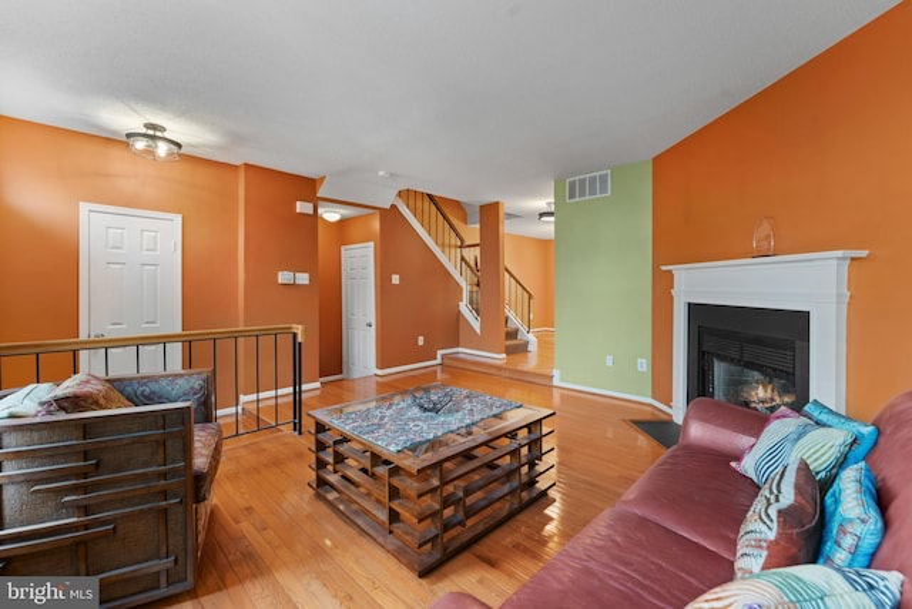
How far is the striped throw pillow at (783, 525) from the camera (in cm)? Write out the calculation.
Endpoints: (793, 458), (779, 567)
True size ≈ 24.9 cm
Size in pixels = √((793 - 779)² + (567 - 458)²) = 110 px
Focal length ≈ 390 px
Depth = focal length × true size / size in pixels = 390 × 24.9 / 110 = 88.3 cm
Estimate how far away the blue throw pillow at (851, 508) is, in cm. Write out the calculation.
Endpoints: (860, 461), (848, 568)
True size ≈ 24.2 cm
Size in pixels = √((860 - 848)² + (568 - 461)²) = 108 px
Depth = focal length × true size / size in pixels = 390 × 24.2 / 108 = 87.4 cm
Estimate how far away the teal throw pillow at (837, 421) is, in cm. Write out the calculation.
Endpoints: (813, 399), (857, 463)
True size ≈ 26.3 cm
Size in pixels = √((857 - 813)² + (463 - 399)²) = 78 px
Depth = focal length × true size / size in pixels = 390 × 26.3 / 78 = 131.5 cm
